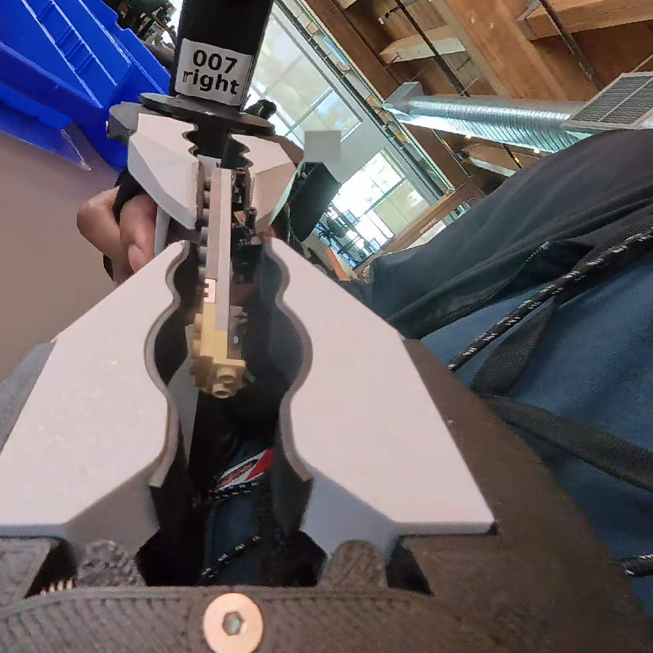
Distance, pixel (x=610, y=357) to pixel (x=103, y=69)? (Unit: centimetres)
48.8

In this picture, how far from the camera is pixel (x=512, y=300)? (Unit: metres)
0.290

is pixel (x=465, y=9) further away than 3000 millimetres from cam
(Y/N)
Y

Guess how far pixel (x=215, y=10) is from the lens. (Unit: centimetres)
23.1

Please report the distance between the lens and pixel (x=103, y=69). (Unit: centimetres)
45.2

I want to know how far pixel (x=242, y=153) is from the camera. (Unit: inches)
7.3

